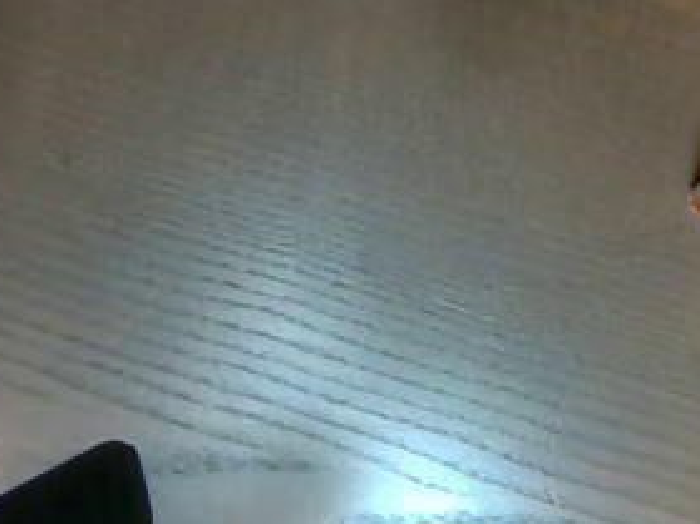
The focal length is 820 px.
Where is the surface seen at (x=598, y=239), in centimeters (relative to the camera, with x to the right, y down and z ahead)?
(8.3, -0.7, 26.3)

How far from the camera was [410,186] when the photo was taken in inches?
10.56

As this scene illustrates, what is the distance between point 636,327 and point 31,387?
204 millimetres

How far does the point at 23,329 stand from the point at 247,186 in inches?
3.48

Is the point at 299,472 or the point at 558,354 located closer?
the point at 558,354

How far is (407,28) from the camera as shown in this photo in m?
0.257

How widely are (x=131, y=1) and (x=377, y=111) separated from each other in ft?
0.270

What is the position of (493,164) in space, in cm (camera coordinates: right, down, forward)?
(4.7, -3.2, 26.3)

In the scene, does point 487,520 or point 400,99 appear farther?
point 487,520

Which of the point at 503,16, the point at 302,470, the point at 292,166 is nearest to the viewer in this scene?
the point at 503,16

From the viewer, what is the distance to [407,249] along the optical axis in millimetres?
273

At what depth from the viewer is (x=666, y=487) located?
280mm

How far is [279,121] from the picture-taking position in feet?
0.884

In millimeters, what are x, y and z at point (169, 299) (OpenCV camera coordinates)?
(-57, 12, 289)

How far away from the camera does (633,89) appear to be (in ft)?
0.820

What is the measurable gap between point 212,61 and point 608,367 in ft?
0.541

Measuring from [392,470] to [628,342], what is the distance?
3.67 inches

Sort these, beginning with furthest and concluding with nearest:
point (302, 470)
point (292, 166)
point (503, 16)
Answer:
point (302, 470) > point (292, 166) > point (503, 16)

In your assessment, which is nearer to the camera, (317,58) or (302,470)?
(317,58)

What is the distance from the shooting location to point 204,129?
27.3 centimetres

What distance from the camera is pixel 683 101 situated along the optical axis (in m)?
0.248

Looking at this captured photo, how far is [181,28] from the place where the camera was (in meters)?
0.267

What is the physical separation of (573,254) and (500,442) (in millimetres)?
71
